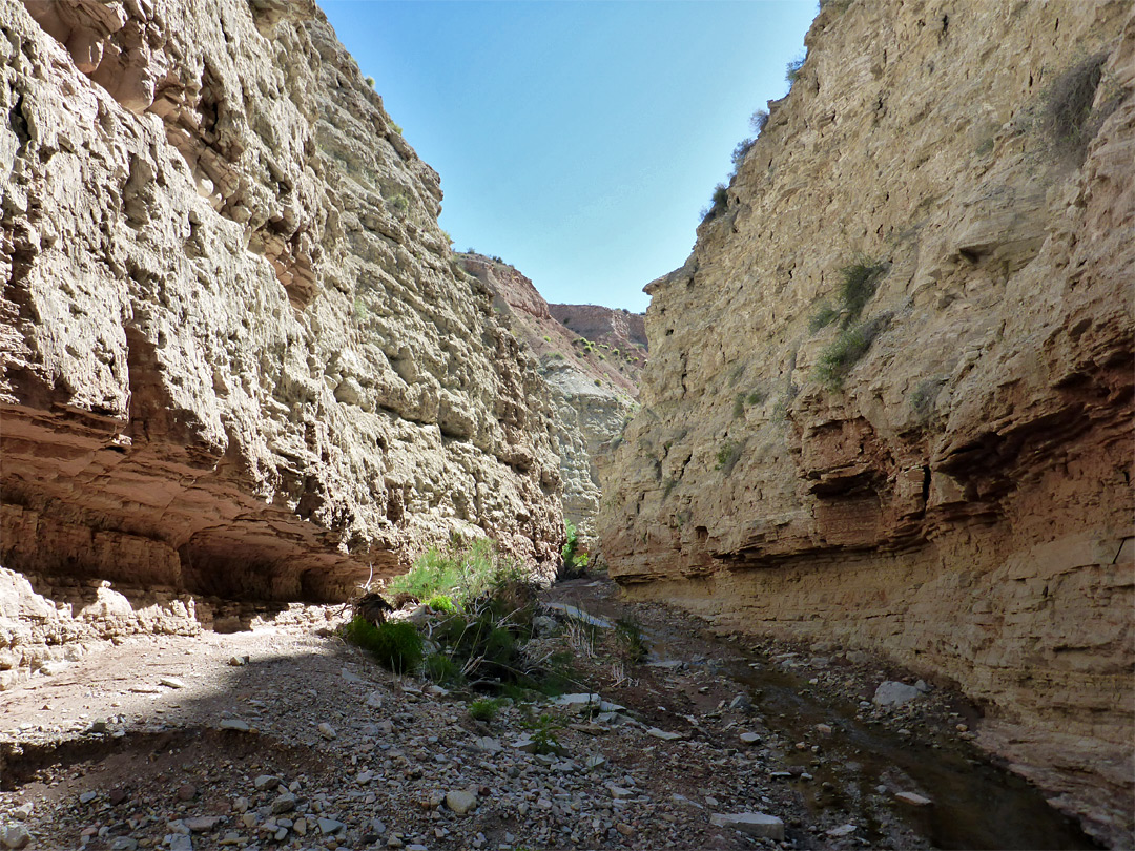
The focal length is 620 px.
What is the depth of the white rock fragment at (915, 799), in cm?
542.2
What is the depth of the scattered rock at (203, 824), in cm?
376.4
